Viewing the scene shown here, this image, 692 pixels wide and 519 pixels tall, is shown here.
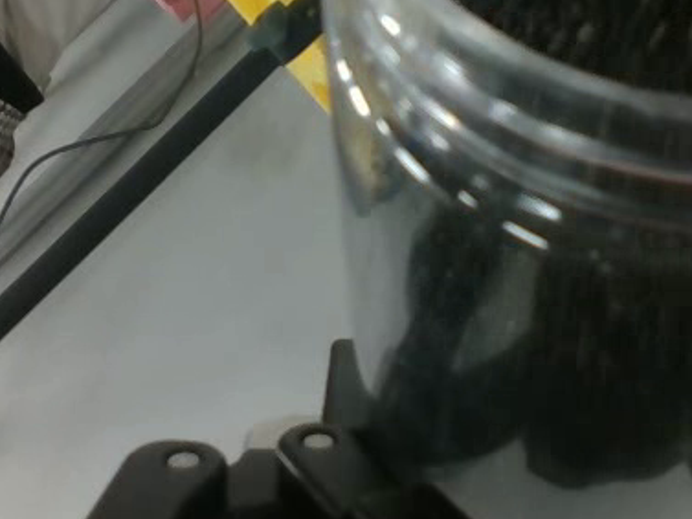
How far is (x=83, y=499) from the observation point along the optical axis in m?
1.283

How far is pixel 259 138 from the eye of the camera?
5.300ft

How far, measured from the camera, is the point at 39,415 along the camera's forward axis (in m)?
1.441

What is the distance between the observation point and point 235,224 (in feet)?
4.918

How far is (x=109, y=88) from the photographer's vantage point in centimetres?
217.7

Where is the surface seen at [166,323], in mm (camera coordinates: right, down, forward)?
(-230, 82, 1430)

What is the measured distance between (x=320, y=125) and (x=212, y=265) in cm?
25.6

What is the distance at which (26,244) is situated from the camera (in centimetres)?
166.4

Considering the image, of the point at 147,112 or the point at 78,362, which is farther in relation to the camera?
the point at 147,112

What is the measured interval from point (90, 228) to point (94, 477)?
2.201 feet

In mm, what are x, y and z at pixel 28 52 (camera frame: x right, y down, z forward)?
(-486, -318, 1688)

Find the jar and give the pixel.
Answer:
(617, 116)

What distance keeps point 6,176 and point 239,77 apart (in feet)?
4.610

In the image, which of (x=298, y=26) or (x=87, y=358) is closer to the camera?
(x=298, y=26)

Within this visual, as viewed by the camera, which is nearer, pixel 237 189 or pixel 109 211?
pixel 109 211

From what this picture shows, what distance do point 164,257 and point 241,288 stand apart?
0.190 metres

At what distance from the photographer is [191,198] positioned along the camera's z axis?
1.602 metres

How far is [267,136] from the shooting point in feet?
5.269
